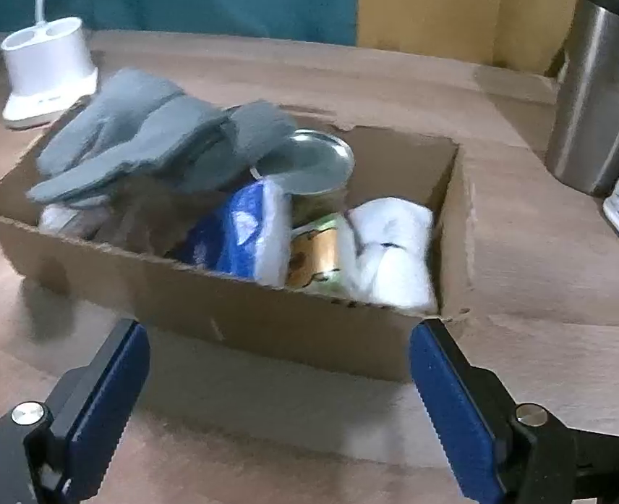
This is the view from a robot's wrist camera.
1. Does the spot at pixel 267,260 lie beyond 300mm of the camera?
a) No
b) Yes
a)
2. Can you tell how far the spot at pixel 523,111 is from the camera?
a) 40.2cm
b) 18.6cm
a)
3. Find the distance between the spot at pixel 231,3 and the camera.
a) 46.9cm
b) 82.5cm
a)
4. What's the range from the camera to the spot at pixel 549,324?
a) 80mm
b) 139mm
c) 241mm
c)
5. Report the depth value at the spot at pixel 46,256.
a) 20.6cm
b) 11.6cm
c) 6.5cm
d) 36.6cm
a)
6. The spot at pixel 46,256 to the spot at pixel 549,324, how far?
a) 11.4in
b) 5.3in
a)
